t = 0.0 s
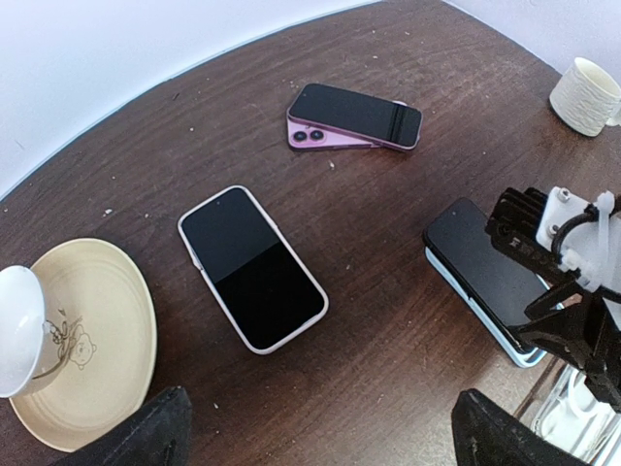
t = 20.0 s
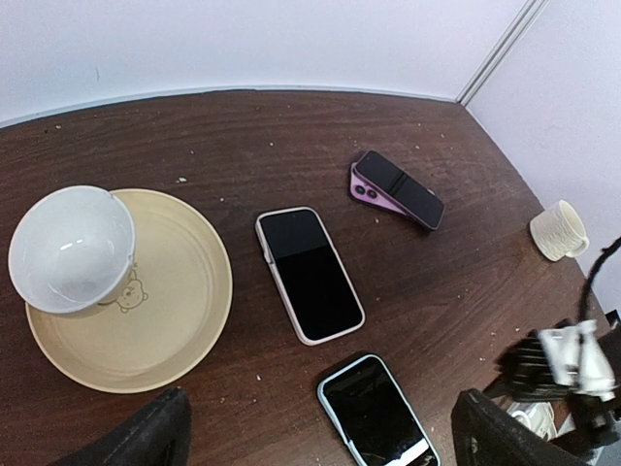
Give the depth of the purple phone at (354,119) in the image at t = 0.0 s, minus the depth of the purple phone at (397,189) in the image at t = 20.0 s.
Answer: -4.4 in
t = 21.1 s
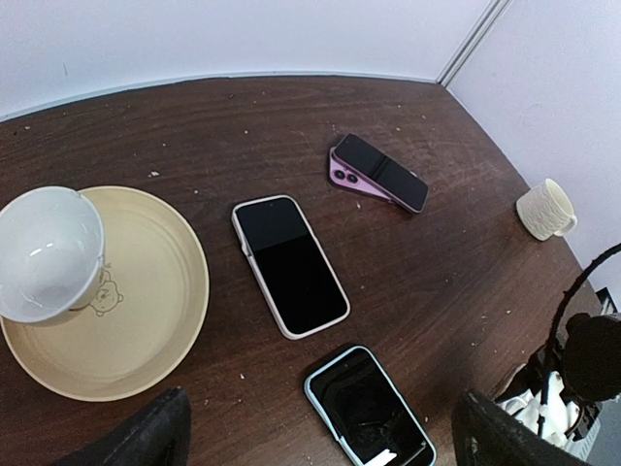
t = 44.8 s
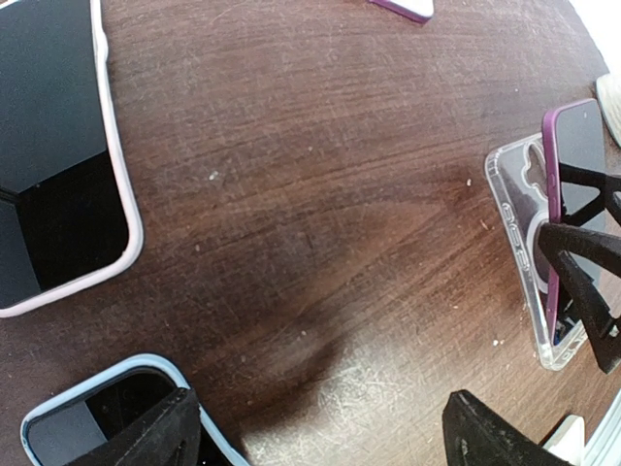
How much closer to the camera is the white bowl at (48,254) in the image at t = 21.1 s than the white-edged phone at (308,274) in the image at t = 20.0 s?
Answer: 4.6 in
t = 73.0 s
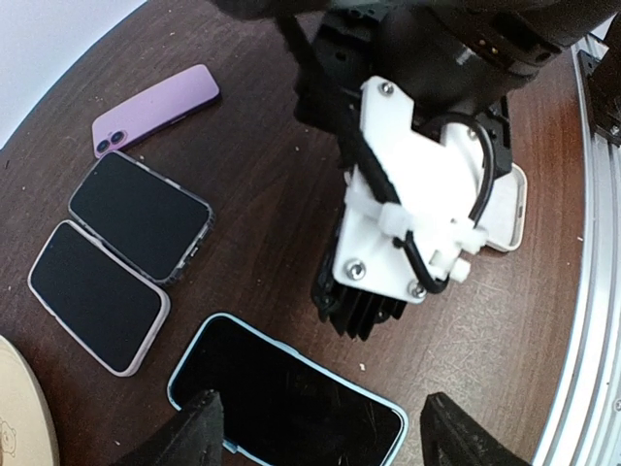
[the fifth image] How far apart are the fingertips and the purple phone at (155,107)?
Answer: 12.8 in
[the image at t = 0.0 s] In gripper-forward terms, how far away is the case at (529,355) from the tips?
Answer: 4.4 in
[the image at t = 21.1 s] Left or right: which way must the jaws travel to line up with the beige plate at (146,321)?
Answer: left
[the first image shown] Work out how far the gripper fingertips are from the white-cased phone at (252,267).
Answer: 7.4 in
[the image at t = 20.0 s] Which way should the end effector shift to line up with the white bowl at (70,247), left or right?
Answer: left
